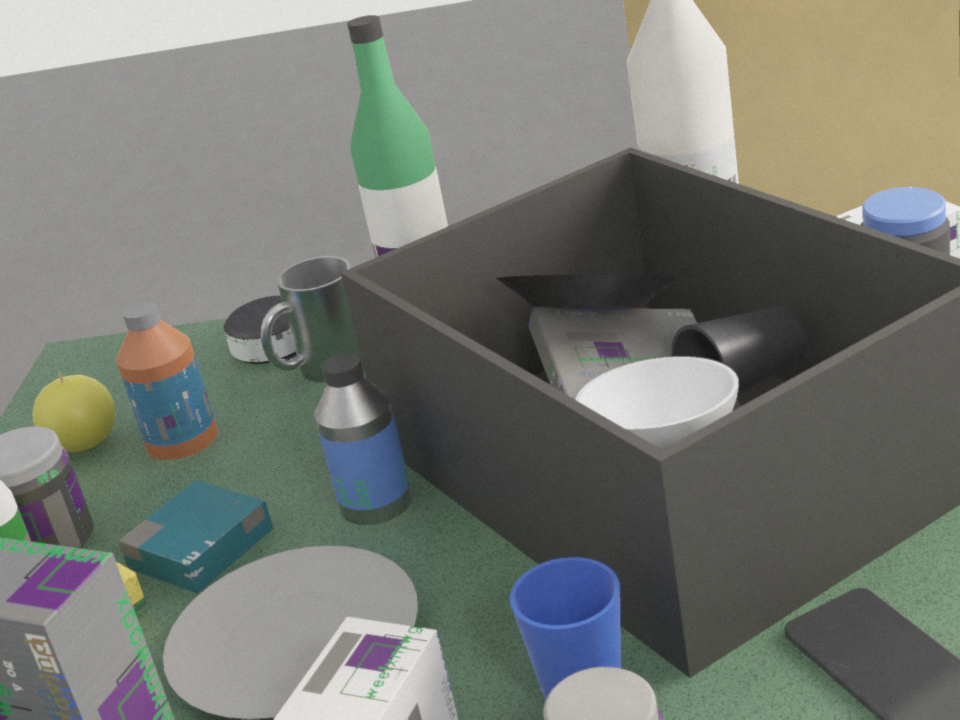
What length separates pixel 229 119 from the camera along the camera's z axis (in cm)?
478.5

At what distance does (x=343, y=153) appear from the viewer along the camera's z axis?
4316mm

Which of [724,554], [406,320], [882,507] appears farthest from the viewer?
[406,320]

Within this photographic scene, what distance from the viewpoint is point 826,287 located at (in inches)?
44.27

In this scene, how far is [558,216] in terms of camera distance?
1256 millimetres

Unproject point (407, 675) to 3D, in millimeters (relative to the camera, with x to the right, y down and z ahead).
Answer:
(-44, 190, 871)

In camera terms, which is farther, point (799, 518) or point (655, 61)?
point (655, 61)

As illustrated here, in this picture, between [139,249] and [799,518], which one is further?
[139,249]

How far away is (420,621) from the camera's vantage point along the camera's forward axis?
1033 mm

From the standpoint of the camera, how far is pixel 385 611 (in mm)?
1033

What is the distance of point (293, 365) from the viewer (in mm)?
1352

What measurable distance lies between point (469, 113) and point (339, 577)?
3472 mm

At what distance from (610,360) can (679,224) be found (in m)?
0.169

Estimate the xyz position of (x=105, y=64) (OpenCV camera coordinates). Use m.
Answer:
(-1.461, -1.153, 5.646)

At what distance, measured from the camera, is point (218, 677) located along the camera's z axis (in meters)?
1.006

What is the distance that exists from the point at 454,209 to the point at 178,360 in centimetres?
258.7

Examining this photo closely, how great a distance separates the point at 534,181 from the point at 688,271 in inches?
103.56
